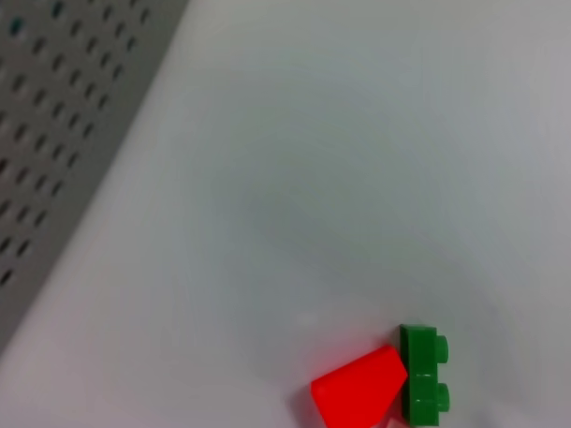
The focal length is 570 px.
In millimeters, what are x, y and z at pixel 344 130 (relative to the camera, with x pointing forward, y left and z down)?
(210, -21, -31)

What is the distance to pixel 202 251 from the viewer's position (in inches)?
8.11

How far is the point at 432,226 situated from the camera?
0.203 meters

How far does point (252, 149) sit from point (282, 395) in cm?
8.8

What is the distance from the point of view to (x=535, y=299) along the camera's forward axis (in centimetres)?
19.7

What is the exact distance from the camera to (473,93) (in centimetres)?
20.9

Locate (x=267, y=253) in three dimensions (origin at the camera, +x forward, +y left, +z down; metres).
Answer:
(0.205, 0.007, 0.014)

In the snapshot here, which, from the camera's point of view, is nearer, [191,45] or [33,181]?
[33,181]

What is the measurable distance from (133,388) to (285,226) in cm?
7.8

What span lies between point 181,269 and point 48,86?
80mm

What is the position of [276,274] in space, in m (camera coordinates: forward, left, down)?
(0.203, 0.003, 0.022)

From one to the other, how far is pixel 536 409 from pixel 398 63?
0.427ft

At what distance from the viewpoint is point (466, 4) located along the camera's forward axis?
215 millimetres

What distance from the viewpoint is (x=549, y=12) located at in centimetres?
21.3

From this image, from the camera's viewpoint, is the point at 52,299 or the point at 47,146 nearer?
the point at 47,146

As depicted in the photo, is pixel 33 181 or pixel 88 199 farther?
pixel 88 199

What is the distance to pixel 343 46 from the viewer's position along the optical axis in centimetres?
21.5

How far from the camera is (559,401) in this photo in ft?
0.632

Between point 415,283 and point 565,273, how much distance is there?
51 millimetres

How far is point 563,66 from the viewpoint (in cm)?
20.9

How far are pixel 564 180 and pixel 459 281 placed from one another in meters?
0.052
